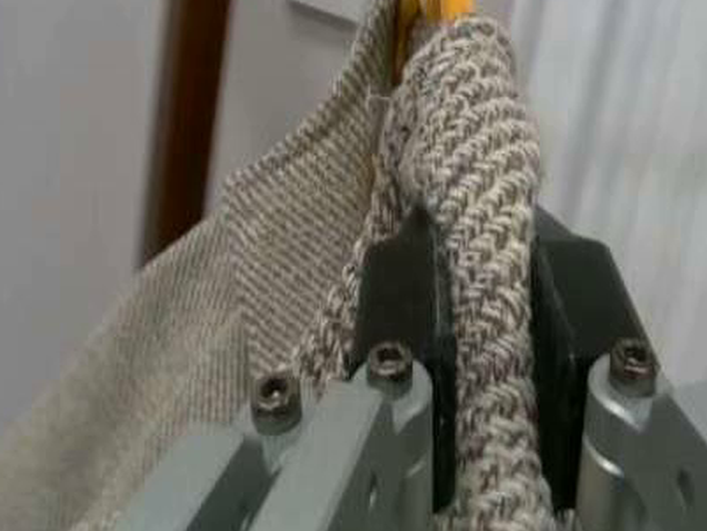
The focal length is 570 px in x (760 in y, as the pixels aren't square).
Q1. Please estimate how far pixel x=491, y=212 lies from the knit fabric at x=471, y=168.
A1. Roughly 0.9 centimetres

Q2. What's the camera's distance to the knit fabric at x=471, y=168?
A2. Roughly 12.3 centimetres

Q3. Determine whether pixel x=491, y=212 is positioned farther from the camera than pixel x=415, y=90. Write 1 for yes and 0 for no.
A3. 0

